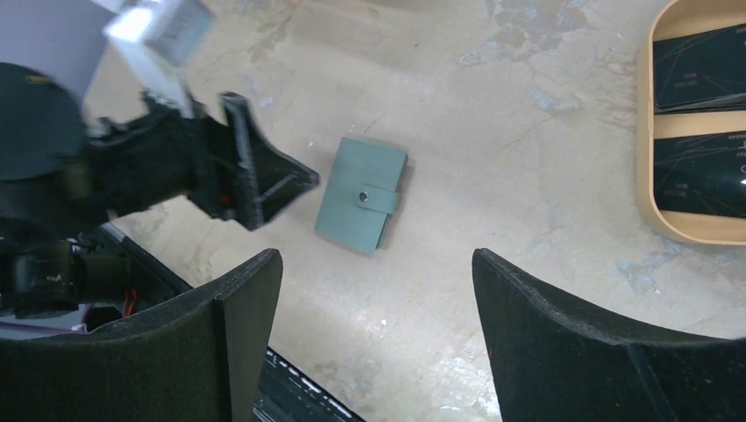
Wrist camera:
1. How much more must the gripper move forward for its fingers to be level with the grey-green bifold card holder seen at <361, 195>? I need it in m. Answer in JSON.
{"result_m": 0.178}
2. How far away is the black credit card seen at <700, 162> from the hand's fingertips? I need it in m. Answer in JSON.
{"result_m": 0.299}
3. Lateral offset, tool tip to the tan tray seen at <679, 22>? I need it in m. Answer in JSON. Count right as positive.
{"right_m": 0.237}
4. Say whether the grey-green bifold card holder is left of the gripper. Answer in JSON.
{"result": true}
